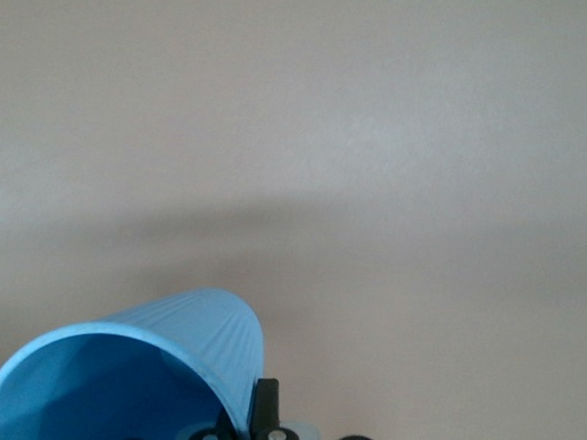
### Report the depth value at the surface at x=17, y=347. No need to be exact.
I'd say 18 in.

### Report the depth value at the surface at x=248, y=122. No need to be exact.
I'd say 17 in.

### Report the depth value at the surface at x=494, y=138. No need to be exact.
I'd say 17 in.

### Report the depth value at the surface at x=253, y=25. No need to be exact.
I'd say 17 in.

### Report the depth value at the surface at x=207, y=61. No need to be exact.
I'd say 17 in.

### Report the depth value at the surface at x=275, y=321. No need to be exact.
I'd say 18 in.

